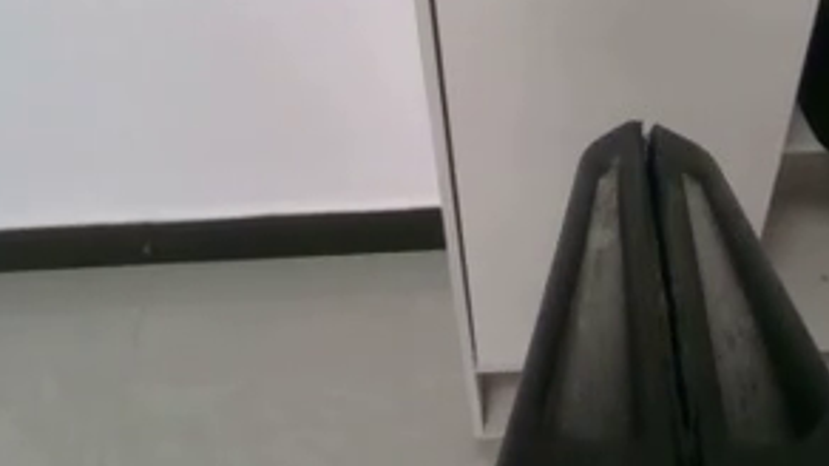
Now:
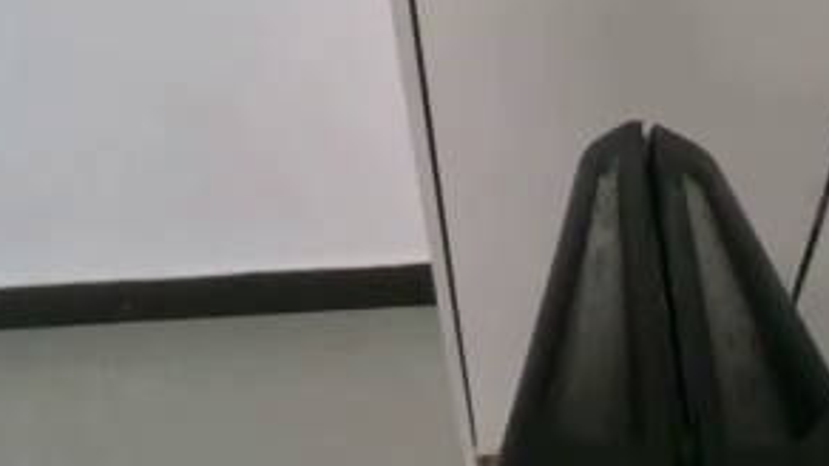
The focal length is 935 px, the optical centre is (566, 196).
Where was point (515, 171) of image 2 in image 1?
[513, 78]
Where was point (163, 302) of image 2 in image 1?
[182, 244]
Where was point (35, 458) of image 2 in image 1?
[63, 385]
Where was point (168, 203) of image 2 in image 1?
[189, 144]
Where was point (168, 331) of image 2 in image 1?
[187, 271]
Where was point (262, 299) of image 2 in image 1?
[275, 242]
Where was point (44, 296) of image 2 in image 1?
[70, 237]
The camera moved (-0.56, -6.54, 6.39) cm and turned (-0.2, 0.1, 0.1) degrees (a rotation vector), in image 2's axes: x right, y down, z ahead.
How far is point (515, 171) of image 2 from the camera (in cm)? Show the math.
In image 1: (513, 78)
Lens distortion: small
Corrected for the turn = (513, 78) rotated by (0.2, -0.1, -0.1) degrees = (511, 75)
Disparity in y = 75 − 171 = -96 px
Pixels from centre = 75 − 196 = -121 px
Depth = (focal length × move down − pixels from centre × move ahead) / disparity = (935 × (-6.54) − (-121) × 6.39) / (-96) = (-6114.9 − (-773.19)) / (-96) = -5341.71 / (-96) = 55.6 cm
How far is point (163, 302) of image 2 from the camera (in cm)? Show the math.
In image 1: (182, 244)
Lens distortion: small
Corrected for the turn = (182, 244) rotated by (0.2, -0.1, -0.1) degrees = (180, 241)
Disparity in y = 241 − 302 = -61 px
Pixels from centre = 241 − 196 = 45 px
Depth = (focal length × move down − pixels from centre × move ahead) / disparity = (935 × (-6.54) − 45 × 6.39) / (-61) = (-6114.9 − 287.55) / (-61) = -6402.45 / (-61) = 105.0 cm
